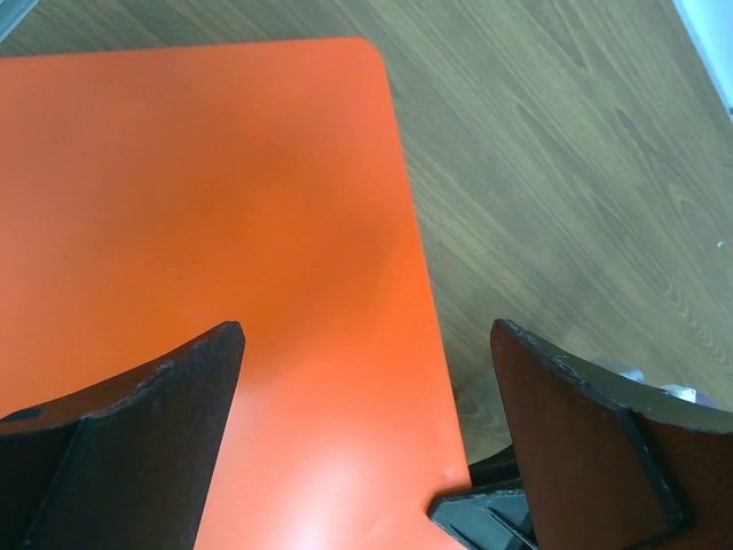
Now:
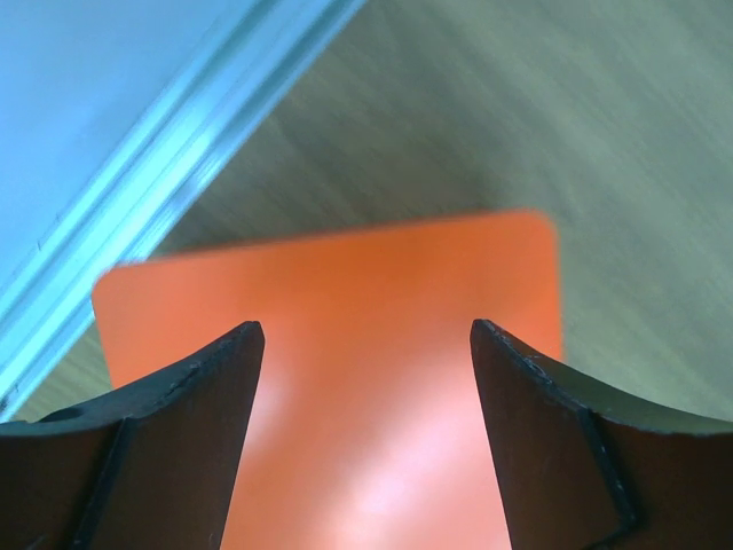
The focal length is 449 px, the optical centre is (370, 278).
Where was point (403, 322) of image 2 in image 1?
[263, 135]
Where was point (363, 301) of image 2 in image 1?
[221, 112]
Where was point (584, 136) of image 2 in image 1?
[394, 16]
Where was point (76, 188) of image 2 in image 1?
out of view
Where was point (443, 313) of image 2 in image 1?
[300, 126]
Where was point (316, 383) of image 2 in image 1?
[180, 203]
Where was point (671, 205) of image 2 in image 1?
[466, 82]
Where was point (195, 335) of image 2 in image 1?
[25, 150]
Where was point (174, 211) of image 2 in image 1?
out of view
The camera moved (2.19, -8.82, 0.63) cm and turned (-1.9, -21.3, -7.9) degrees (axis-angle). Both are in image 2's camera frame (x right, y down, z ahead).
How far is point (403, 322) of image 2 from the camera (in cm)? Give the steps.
Same point in image 1: (263, 135)
Lens distortion: small
With the camera's turn undone = (263, 135) rotated by (1.9, 21.3, 7.9) degrees = (453, 118)
Shift in y = 118 - 322 = -204 px
Pixels from centre = 118 - 278 = -160 px
Depth = (focal length * move down - pixels from centre * move ahead) / shift = (449 * (-8.82) - (-160) * 0.63) / (-204) = (-3960.18 - (-100.8)) / (-204) = -3859.38 / (-204) = 18.9 cm
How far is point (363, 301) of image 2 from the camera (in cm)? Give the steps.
Same point in image 1: (221, 112)
Lens distortion: small
With the camera's turn undone = (221, 112) rotated by (1.9, 21.3, 7.9) degrees = (416, 95)
Shift in y = 95 - 301 = -206 px
Pixels from centre = 95 - 278 = -183 px
Depth = (focal length * move down - pixels from centre * move ahead) / shift = (449 * (-8.82) - (-183) * 0.63) / (-206) = (-3960.18 - (-115.29)) / (-206) = -3844.89 / (-206) = 18.7 cm
